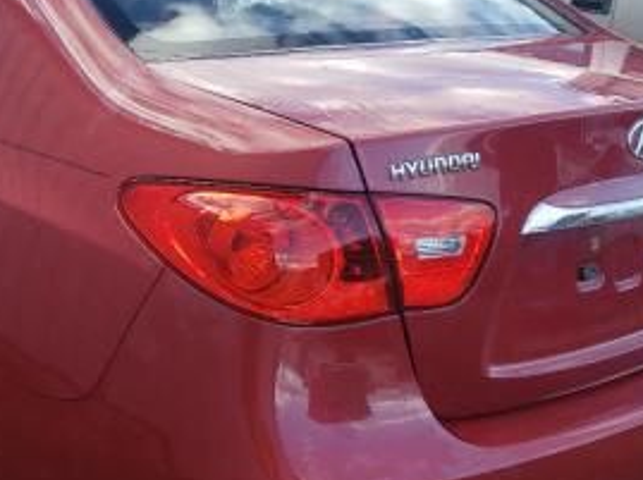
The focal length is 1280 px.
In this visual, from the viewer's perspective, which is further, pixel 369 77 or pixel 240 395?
pixel 369 77

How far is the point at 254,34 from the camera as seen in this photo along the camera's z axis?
7.66 ft

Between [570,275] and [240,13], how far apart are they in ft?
2.65

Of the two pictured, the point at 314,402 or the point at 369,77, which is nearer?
the point at 314,402

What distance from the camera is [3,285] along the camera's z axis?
6.49 feet

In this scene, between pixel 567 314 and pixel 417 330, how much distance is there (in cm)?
31

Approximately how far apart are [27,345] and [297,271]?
18.8 inches

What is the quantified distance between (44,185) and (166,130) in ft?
0.77

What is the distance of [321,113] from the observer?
1.89 meters

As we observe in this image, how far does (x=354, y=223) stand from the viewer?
1.78 m

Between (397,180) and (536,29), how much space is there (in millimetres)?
1110

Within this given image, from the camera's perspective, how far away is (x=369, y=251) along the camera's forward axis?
70.2 inches

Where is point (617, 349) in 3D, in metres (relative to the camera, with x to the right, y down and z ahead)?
(0.48, 0.18, 2.13)

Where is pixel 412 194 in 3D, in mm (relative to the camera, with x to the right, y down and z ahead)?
(126, -64, 1820)

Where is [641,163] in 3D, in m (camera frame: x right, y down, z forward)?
(0.51, -0.12, 2.11)

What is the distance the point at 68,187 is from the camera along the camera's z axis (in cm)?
192

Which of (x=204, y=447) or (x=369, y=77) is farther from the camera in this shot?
(x=369, y=77)

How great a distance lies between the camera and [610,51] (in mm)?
2671

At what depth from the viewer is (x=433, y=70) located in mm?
2213

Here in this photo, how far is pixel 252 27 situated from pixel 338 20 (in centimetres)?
20

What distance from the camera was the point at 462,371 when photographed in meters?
1.90
